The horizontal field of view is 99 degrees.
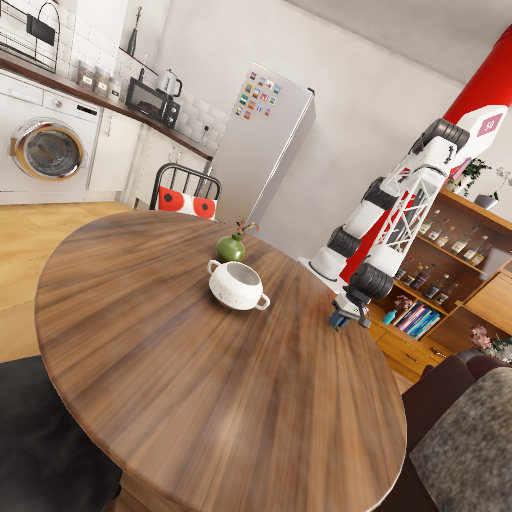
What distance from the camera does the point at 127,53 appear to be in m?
2.160

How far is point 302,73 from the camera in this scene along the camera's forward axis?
2.162 meters

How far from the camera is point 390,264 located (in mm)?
669

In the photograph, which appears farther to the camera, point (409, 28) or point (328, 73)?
point (328, 73)

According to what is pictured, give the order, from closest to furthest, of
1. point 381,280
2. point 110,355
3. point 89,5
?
point 110,355, point 381,280, point 89,5

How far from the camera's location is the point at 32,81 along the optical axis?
133.0 centimetres

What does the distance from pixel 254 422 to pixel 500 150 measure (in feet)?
9.421

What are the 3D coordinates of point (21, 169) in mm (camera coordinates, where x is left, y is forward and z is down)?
(1625, 1522, -599)

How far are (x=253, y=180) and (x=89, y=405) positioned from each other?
186.1cm

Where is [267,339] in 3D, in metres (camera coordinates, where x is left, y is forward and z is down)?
(-0.029, 0.547, 0.208)

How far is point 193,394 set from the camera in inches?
13.91

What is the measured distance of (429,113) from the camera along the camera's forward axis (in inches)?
77.50

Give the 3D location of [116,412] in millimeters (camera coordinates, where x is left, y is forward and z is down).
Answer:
(183, 288, 206)

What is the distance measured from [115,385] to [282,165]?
206.2cm

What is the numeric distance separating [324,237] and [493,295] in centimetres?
151.0

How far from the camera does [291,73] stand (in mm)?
2188

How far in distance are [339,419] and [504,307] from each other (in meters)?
2.445

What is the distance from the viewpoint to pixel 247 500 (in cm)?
27.7

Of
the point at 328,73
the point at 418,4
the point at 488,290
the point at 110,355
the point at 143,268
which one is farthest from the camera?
the point at 328,73

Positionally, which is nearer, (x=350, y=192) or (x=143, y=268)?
(x=143, y=268)

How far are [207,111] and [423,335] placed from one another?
3311mm

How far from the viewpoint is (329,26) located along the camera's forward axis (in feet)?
6.595

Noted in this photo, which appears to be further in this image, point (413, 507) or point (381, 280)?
point (413, 507)
